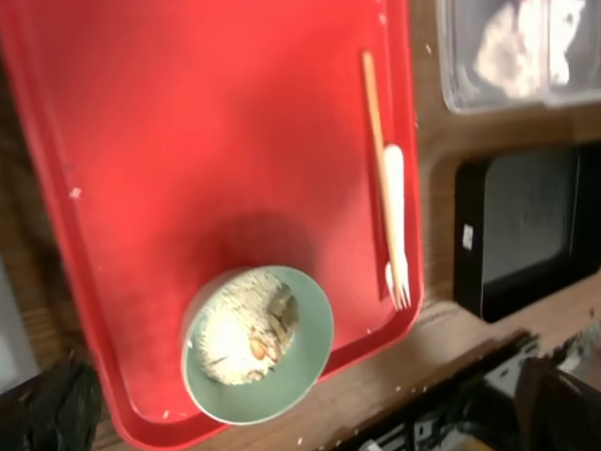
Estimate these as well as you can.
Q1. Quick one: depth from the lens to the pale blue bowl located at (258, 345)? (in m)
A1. It's 0.342 meters away.

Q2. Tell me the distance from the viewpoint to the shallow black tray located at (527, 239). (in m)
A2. Roughly 0.535 meters.

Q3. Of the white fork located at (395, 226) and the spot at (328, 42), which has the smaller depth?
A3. The spot at (328, 42) is closer to the camera.

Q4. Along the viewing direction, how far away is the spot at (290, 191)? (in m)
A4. I'd estimate 0.352 meters.

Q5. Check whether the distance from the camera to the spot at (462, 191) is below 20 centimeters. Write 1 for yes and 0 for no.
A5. 0

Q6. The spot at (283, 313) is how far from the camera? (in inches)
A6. That's 13.7 inches.

